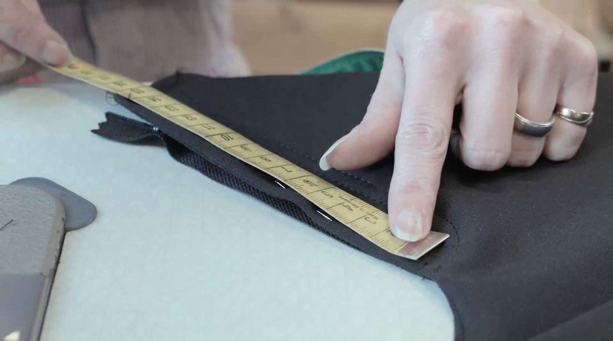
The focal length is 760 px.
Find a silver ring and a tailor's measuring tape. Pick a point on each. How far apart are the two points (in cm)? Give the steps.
Silver ring: pixel (533, 126), depth ≈ 35.7 cm
Tailor's measuring tape: pixel (259, 159), depth ≈ 34.0 cm
Offset across the image ≈ 12.8 cm
Depth offset = 35.7 - 34.0 = 1.7 cm
Total distance = √(offset across the image² + depth offset²) = √(12.8² + 1.7²) = 12.9 cm
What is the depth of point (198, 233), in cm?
31.8
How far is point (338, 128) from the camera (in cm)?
37.6
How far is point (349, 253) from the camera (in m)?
0.312
